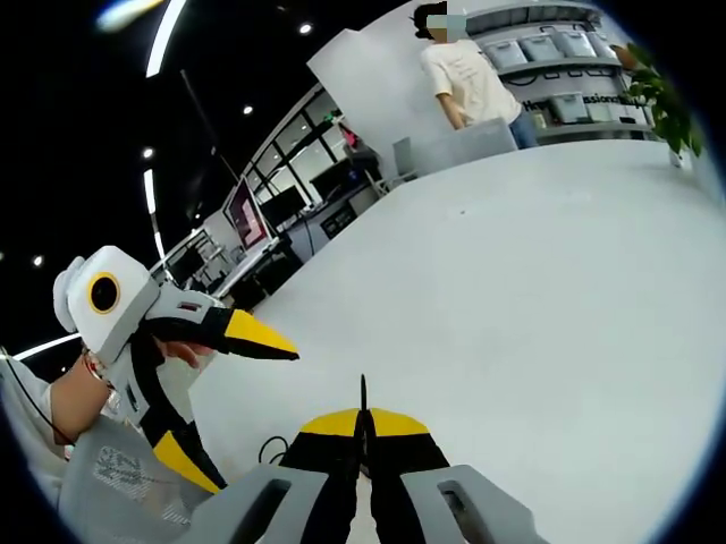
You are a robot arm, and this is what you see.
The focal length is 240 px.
Out of the spot at 319,156 and the spot at 200,417, which is closer in? Answer in a sentence.
The spot at 200,417 is nearer the lens.
What's the distance to the spot at 309,359 from the camera position? A rough figure will do. Tell me briefly.
Depth: 302 mm.
How much distance separates the camera from the spot at 279,343? A rough figure will do. Answer in a sentence.
The depth is 131 mm.
